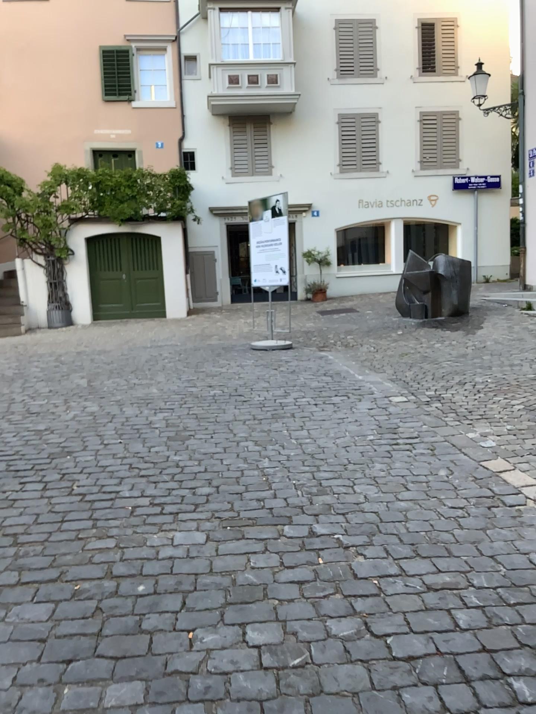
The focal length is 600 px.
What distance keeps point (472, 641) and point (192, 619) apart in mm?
968

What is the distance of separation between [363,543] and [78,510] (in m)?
1.50

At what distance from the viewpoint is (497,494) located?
10.5 feet

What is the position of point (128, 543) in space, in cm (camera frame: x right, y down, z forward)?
(-64, 90, 276)

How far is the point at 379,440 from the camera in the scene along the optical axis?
418 centimetres

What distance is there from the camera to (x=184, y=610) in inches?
87.3

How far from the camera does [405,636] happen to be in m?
2.05

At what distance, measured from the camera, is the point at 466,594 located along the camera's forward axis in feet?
7.52

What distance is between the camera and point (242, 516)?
303 cm

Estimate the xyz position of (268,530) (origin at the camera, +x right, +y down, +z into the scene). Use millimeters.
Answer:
(6, 864, 2861)

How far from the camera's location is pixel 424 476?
3.46 metres

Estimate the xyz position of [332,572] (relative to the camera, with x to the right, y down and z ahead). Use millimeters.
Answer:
(269, 917, 2465)

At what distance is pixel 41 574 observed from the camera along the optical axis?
251cm

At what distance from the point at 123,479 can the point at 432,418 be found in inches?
95.4

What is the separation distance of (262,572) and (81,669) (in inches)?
32.1

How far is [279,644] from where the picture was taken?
2008mm
